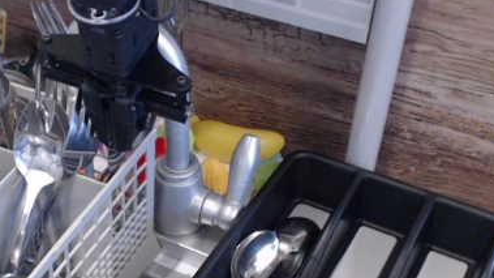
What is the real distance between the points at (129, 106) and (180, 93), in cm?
3.5
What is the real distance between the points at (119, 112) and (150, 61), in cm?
3.6
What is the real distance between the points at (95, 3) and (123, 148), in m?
0.11
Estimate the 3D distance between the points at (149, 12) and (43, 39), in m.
0.07
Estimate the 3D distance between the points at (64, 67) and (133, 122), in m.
0.06
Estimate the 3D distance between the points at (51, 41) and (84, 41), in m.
0.04
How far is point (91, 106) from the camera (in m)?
0.49
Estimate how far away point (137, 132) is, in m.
0.52
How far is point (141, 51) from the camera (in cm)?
47.1
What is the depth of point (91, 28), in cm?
44.1
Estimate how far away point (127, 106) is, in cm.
47.4
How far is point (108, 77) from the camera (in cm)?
46.4
